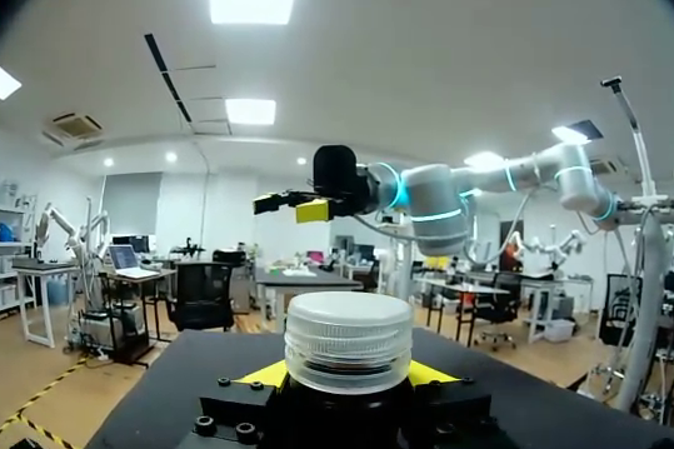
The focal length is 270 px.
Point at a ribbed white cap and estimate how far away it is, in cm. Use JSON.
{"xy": [347, 343], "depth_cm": 7.0}
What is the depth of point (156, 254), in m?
3.144
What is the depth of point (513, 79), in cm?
139.1
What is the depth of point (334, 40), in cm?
130.7
